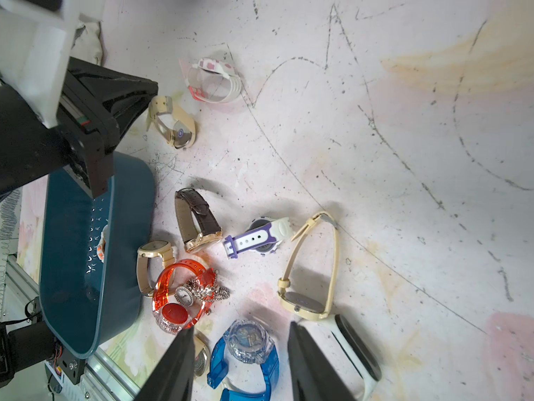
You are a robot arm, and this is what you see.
### Along the image's horizontal, which way should someone push the red watch near <170, 313> to move it toward the purple-and-white sport watch near <269, 231>, left or right?
right

### Which of the purple-and-white sport watch near <269, 231> or the red watch near <170, 313> would a wiper moving upward from the image's bottom border reach sooner?
the red watch

### If the image were wrongly displayed as its mirror image, which way would one look from the purple-and-white sport watch near <269, 231> to find the red watch near <170, 313>, right or left?
right

